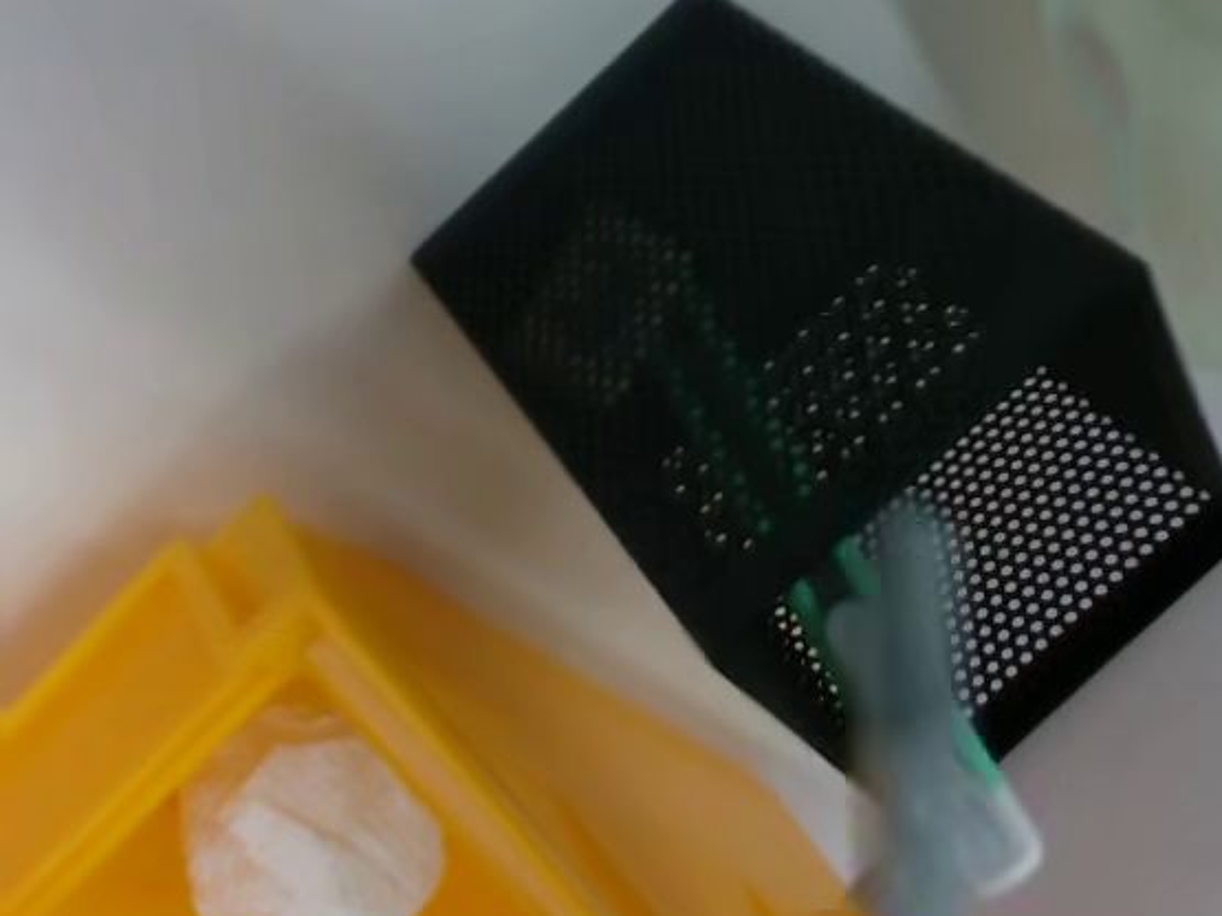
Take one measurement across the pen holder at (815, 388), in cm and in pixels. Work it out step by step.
Real span ≈ 12.9 cm
Opposite edges: (586, 88), (1106, 660)
Span in pixels = sqrt((1106 - 586)^2 + (660 - 88)^2) = 773 px
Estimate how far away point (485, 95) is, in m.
0.226
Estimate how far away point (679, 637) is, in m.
0.330
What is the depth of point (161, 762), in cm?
19.2
